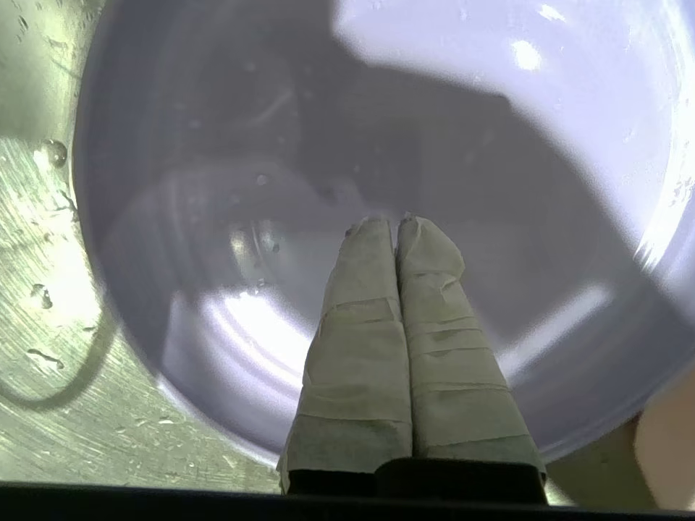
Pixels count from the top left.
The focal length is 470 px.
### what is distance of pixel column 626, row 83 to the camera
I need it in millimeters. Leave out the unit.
151

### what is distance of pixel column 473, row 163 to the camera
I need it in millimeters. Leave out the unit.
160

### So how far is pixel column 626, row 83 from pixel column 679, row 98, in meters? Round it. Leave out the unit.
0.02

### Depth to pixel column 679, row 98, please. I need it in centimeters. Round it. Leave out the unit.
15

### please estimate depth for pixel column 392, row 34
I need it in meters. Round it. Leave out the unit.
0.14

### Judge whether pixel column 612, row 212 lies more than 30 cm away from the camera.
Nope.

